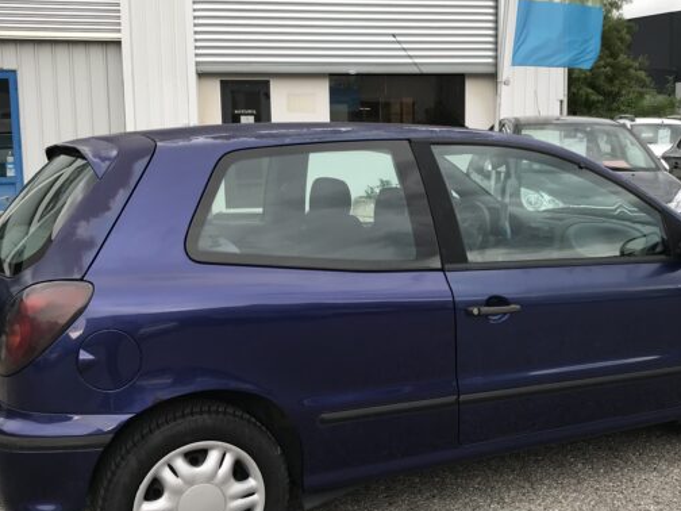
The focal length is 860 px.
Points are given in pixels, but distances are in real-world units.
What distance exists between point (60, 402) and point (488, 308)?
147 cm

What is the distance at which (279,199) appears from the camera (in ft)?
9.90

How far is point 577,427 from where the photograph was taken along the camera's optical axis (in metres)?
3.38

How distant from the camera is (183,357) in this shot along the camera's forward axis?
8.92 ft

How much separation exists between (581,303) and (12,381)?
202cm

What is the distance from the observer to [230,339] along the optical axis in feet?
9.10

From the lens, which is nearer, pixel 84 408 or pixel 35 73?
pixel 84 408

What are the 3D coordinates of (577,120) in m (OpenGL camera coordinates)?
(2.58, 1.46, -9.19)

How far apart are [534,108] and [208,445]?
42.0 ft

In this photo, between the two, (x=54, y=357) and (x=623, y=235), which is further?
(x=623, y=235)

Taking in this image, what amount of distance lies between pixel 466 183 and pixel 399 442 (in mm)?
1014

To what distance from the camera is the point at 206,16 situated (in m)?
13.7

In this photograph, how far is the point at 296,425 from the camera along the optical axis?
2919mm

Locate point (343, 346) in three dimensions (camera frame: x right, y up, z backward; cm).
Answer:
(1, -31, -292)

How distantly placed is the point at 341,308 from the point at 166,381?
0.61m

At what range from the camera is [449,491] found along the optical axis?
11.6 feet

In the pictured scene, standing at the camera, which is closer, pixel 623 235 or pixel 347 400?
pixel 347 400

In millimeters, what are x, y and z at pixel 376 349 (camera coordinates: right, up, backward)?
(125, -325, -2967)

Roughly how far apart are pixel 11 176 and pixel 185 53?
3.34 m

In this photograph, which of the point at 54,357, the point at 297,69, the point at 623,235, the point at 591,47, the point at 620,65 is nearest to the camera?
the point at 54,357

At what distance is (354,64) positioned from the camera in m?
14.2

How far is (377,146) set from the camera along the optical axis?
3220 mm

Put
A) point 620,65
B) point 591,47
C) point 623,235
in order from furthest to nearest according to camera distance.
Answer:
point 620,65 → point 591,47 → point 623,235
